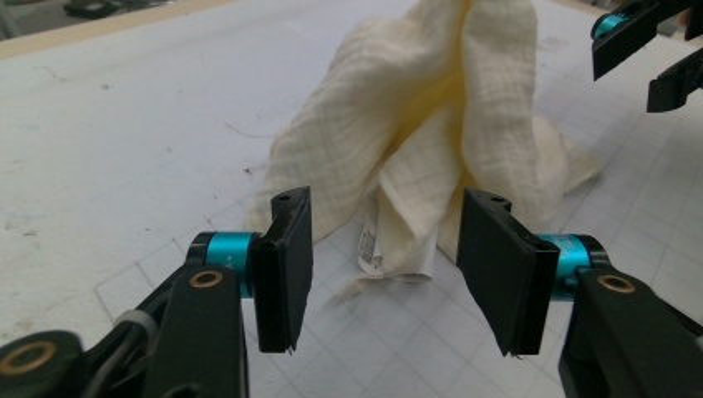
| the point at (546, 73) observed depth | 34.4 cm |
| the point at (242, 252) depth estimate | 7.7 cm |
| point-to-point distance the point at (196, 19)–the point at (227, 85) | 14.2 cm |
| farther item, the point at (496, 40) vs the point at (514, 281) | the point at (496, 40) |
